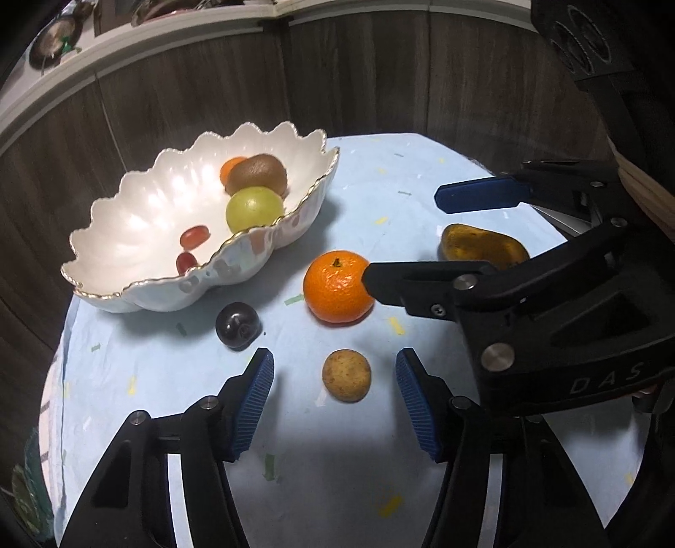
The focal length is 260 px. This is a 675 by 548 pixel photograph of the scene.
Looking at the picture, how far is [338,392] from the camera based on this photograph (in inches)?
4.83

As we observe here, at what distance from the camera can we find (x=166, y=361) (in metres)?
0.15

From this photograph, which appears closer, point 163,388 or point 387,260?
point 163,388

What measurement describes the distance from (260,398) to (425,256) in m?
0.16

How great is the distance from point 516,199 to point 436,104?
1.276 feet

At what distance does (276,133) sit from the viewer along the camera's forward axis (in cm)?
27.0

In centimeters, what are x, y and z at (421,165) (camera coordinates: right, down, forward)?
(11.7, -16.2, 30.8)

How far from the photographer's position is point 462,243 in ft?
0.55

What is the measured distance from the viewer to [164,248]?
8.83 inches

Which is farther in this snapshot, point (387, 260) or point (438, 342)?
point (387, 260)

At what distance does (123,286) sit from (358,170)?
0.968 ft

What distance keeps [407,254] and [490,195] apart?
0.09m

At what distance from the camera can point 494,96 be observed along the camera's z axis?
282mm

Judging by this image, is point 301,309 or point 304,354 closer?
point 304,354

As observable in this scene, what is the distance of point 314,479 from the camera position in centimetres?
10.4

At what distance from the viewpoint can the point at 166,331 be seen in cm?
16.7

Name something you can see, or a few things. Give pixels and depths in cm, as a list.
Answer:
- scalloped bowl (270,244): 15.2 cm
- pale blue cloth (422,177): 28.6 cm
- small brown fruit (346,375): 12.2 cm
- green fruit (253,207): 18.1 cm
- kiwi (257,174): 21.8 cm
- yellow-brown fruit (481,249): 15.8 cm

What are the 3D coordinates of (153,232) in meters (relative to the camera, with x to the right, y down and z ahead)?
(-0.211, -0.063, 0.244)
